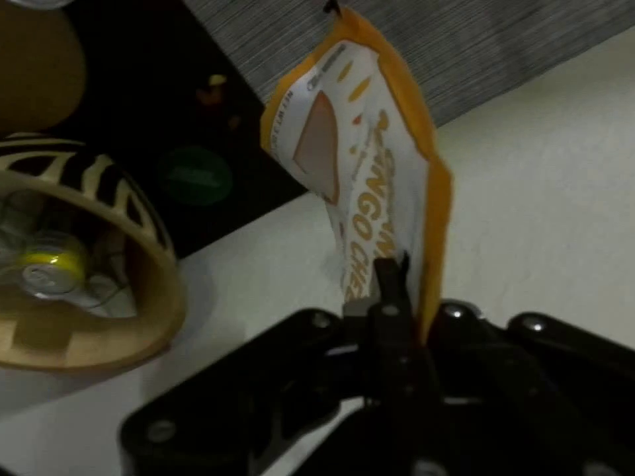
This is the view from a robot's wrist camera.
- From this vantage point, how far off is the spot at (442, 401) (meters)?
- 0.088m
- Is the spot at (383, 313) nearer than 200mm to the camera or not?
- yep
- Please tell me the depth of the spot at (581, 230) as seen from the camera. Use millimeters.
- 386mm
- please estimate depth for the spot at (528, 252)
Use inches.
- 15.7in
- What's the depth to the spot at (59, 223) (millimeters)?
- 457mm
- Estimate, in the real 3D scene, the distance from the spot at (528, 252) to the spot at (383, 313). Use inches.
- 12.3in
